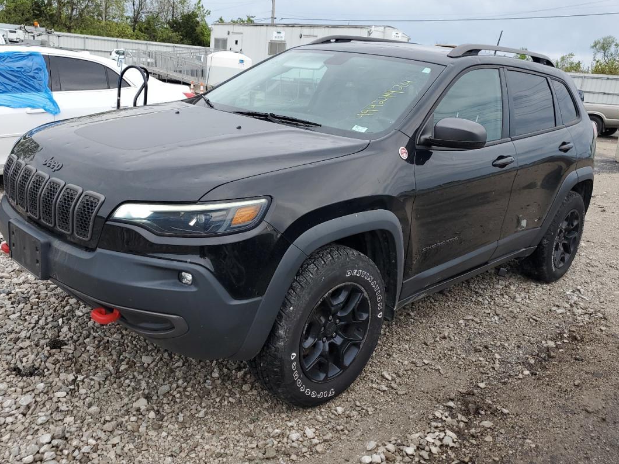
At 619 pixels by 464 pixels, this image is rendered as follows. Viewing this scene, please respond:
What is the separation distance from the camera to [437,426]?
9.81 feet

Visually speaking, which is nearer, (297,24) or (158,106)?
(158,106)

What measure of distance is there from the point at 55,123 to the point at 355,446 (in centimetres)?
241

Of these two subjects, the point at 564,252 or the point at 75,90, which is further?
the point at 75,90

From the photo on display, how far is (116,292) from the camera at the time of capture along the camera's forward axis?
2.38 m

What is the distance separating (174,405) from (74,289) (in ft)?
2.76

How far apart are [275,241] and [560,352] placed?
255 cm

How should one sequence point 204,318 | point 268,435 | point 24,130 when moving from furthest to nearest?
1. point 24,130
2. point 268,435
3. point 204,318

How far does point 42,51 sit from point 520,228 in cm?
572

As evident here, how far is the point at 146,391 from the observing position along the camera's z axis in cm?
303

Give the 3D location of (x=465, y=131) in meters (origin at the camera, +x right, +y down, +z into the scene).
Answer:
(0.82, -0.53, 3.02)

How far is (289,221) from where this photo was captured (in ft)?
8.18

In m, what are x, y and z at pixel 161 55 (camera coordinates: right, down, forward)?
(-5.53, -6.56, 21.46)

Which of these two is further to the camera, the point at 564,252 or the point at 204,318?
the point at 564,252

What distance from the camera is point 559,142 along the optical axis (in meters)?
4.41

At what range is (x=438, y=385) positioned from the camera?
11.1 ft

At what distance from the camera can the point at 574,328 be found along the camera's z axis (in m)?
4.36

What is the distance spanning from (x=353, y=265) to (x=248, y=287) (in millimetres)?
636

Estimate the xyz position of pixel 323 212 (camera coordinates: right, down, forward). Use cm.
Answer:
(6, -9, 263)

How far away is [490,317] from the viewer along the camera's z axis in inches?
172

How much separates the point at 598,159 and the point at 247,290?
1284 centimetres

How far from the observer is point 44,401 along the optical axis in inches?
113

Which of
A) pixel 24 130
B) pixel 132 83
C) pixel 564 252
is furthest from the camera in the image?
pixel 132 83
